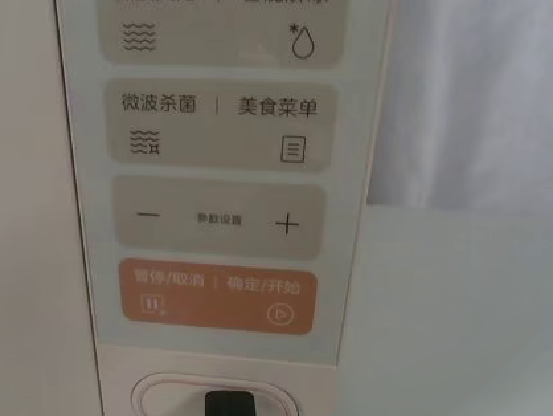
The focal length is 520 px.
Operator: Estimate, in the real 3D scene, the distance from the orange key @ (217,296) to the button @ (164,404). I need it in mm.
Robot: 52
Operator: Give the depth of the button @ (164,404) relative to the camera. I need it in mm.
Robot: 183
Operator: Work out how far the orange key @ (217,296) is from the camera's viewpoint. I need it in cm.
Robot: 15.8
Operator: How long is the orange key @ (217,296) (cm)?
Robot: 6.0
